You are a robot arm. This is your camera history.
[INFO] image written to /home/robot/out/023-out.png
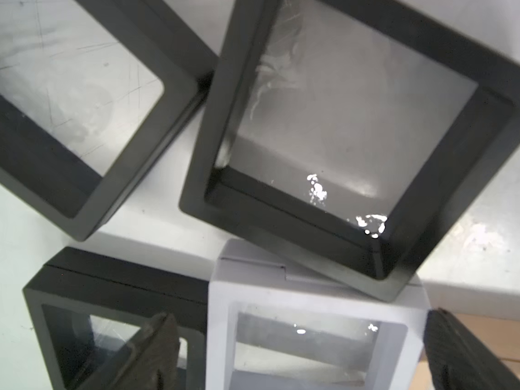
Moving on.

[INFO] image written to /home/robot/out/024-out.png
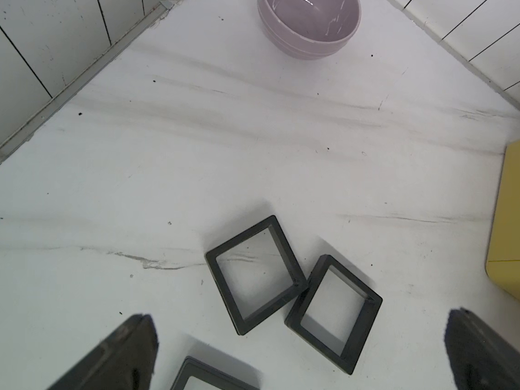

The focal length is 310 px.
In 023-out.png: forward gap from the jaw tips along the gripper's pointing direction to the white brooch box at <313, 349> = 0.015m
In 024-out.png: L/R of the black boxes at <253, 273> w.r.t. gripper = Left
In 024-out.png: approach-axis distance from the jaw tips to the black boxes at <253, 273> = 0.141m
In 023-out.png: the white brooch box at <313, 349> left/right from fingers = 0.009m to the right
